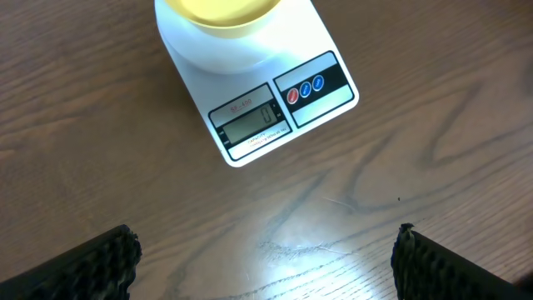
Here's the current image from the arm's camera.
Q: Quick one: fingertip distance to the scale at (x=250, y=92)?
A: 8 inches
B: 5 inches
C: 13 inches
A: A
